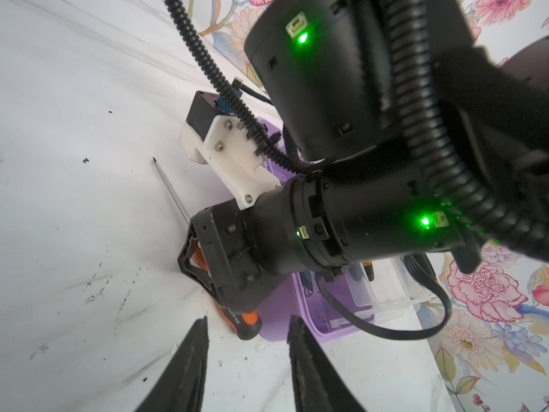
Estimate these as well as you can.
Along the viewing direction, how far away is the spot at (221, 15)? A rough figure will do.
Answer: Around 482 mm.
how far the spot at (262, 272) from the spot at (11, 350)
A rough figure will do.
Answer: I get 151 mm.
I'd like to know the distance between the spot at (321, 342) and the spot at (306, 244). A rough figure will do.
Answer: About 130 mm.
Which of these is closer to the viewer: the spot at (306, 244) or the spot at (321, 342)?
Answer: The spot at (306, 244) is closer to the camera.
